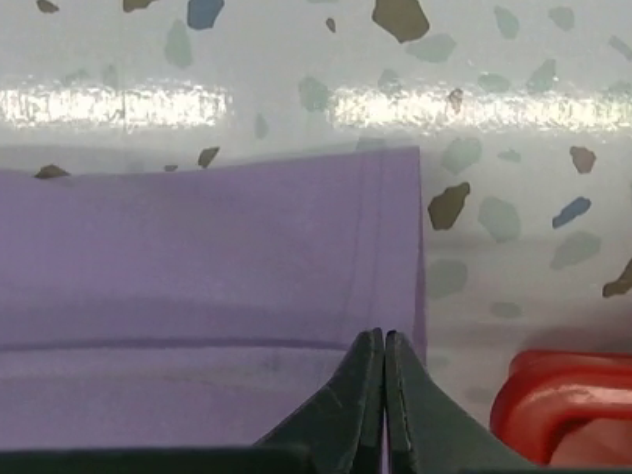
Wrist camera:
the spot at (364,208) depth (m) = 0.23
the spot at (163,10) depth value (m) = 0.24
camera range to the spot at (33,211) (m) = 0.24
the spot at (369,192) distance from lens (m) = 0.23
